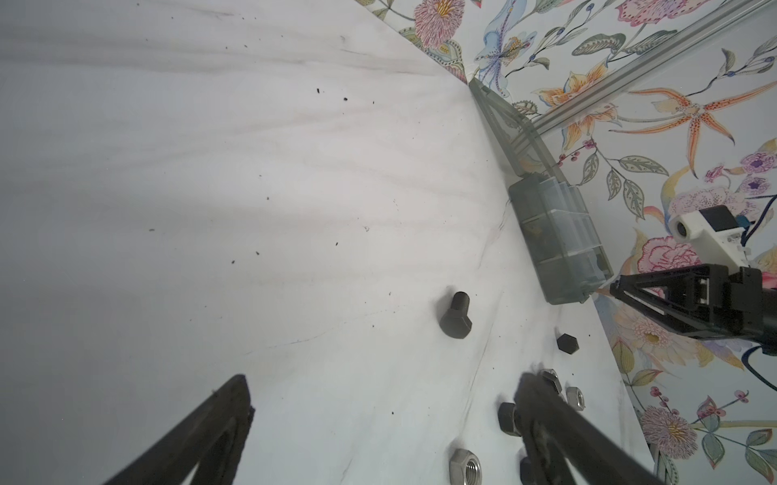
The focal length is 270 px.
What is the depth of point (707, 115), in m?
0.544
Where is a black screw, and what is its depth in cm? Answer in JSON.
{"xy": [454, 322], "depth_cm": 23.6}
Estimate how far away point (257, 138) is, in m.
0.185
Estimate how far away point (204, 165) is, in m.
0.156
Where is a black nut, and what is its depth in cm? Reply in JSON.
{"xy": [506, 416], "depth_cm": 25.4}
